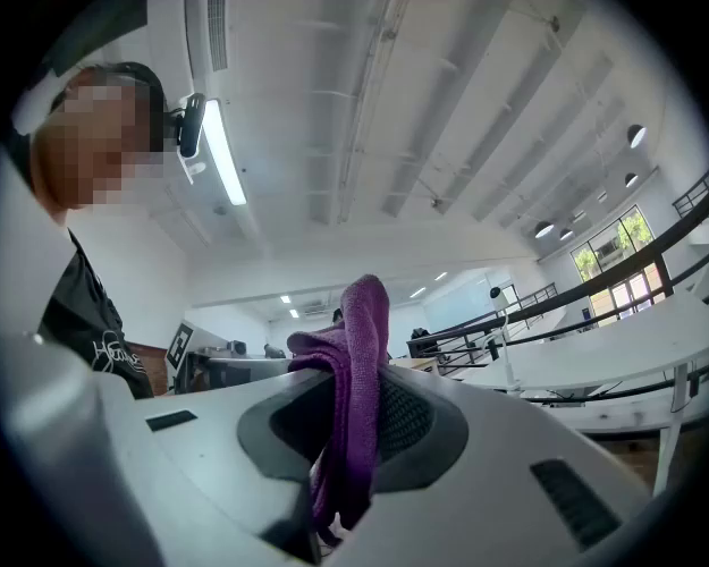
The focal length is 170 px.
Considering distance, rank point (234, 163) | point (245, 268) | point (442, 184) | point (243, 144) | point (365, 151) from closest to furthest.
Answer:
1. point (234, 163)
2. point (243, 144)
3. point (365, 151)
4. point (245, 268)
5. point (442, 184)

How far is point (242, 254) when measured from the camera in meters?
2.889

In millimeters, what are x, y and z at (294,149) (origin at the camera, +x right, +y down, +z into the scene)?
(-825, -1820, 1896)

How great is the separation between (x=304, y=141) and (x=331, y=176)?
68.0cm

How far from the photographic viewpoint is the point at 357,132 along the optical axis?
1732 mm

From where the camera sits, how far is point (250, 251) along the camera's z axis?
2.939 meters

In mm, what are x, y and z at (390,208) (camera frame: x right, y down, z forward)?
(820, -1714, 3638)

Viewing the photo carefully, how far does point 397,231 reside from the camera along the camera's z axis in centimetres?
375.5

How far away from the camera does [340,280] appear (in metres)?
3.220

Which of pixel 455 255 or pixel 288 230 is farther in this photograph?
pixel 455 255

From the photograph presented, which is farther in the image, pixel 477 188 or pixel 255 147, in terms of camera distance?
pixel 477 188

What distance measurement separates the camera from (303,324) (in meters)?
7.032

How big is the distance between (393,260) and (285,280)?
2193mm

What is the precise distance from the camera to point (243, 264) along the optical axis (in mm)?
2862

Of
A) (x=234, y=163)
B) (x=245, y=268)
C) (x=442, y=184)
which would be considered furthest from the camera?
(x=442, y=184)

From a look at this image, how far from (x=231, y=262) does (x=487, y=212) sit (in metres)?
6.652

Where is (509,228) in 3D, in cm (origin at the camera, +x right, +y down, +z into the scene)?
(591.5, -208.8, 496.8)

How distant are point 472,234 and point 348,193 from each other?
397.9 centimetres

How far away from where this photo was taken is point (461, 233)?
14.016 feet

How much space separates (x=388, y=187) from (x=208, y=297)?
13.157 feet

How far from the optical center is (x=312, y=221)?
330.0cm

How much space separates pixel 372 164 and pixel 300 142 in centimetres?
123.2

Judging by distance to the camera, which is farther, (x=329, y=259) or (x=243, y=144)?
(x=329, y=259)
